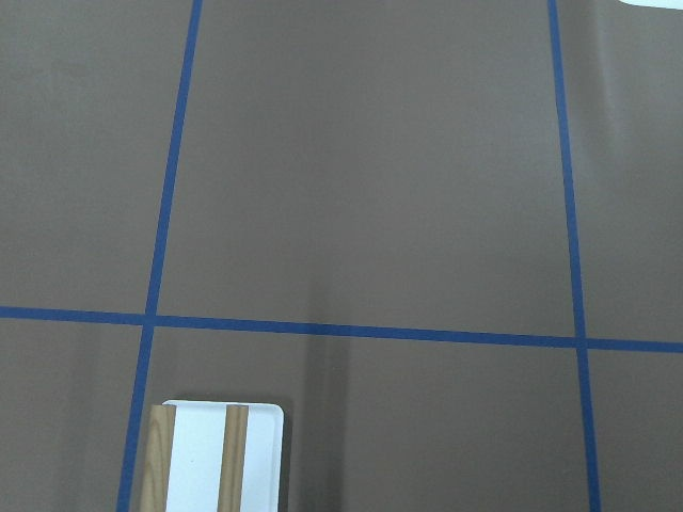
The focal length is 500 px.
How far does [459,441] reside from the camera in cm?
43.5

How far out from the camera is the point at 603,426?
1.465ft

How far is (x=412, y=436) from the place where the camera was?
434 mm

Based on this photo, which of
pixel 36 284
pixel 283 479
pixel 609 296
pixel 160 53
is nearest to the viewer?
pixel 283 479

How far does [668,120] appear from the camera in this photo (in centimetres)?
53.6

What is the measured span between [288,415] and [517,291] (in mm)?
242

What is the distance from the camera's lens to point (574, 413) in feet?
1.469

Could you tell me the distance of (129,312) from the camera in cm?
44.6

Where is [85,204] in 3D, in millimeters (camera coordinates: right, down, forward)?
(-242, -52, 469)

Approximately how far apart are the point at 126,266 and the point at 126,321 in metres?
0.051

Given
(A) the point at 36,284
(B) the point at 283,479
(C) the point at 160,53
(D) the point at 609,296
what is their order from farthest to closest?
(C) the point at 160,53, (D) the point at 609,296, (A) the point at 36,284, (B) the point at 283,479

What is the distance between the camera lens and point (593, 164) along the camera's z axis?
1.693ft

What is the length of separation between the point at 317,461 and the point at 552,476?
20.5cm

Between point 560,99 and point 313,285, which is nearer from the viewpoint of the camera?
point 313,285

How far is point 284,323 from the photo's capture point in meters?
0.452

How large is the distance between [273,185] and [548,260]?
0.278 m

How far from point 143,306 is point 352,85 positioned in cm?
30.4

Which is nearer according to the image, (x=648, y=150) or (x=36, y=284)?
(x=36, y=284)

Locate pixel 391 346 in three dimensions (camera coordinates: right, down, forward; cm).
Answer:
(4.5, 8.0, 45.3)

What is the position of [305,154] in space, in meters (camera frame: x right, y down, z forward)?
(-0.036, -0.105, 0.498)

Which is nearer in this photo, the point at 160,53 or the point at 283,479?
the point at 283,479

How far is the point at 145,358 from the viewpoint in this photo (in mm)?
436

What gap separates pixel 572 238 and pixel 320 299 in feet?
0.844
